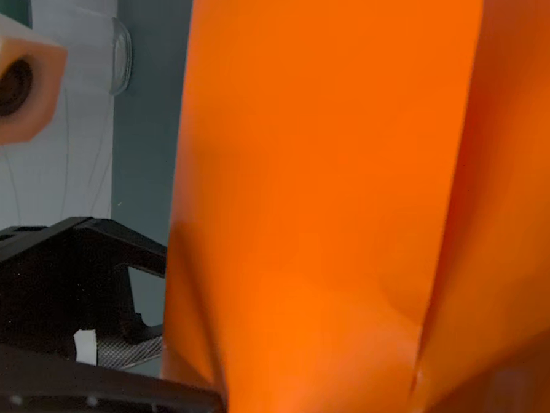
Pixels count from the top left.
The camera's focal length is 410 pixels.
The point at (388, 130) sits 2.5 inches from the camera.
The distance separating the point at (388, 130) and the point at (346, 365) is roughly 1.6 inches.
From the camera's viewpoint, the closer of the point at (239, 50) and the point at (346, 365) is the point at (346, 365).
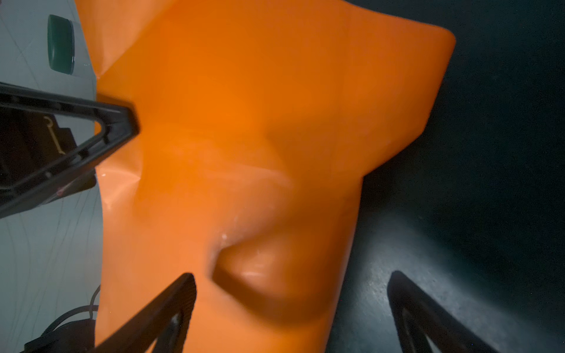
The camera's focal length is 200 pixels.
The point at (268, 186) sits 3.5 inches from the camera.
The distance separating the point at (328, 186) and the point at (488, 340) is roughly 4.6 inches.
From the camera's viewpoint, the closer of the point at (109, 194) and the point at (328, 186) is the point at (328, 186).
